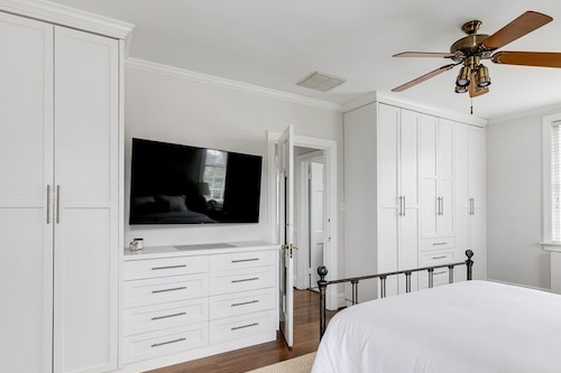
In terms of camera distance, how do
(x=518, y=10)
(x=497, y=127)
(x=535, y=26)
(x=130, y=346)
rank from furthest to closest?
1. (x=497, y=127)
2. (x=130, y=346)
3. (x=518, y=10)
4. (x=535, y=26)

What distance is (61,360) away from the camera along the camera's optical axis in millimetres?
2373

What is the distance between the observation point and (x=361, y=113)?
415 centimetres

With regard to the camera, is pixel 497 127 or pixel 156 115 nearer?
pixel 156 115

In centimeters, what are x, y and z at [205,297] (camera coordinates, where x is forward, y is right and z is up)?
(294, -63, -96)

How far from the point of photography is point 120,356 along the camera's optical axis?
256 cm

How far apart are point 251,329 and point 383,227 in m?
1.84

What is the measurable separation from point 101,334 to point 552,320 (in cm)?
282

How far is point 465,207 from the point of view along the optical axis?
15.4 ft

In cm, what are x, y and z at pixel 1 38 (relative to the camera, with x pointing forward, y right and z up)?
(234, -175, 93)

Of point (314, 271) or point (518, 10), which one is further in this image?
point (314, 271)

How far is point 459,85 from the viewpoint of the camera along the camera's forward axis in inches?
90.8

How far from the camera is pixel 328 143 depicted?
430 centimetres

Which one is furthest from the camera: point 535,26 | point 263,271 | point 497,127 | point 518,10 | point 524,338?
point 497,127

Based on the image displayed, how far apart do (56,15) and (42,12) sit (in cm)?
8

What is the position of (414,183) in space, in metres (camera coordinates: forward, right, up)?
(4.21, 1.70, 0.04)

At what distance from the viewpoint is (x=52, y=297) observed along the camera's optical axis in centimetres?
237

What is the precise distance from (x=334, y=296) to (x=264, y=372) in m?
1.85

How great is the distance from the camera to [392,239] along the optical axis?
12.9ft

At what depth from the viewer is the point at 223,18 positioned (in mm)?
2526

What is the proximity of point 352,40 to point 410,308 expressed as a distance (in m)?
2.08

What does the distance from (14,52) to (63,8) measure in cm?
43

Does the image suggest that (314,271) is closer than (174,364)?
No
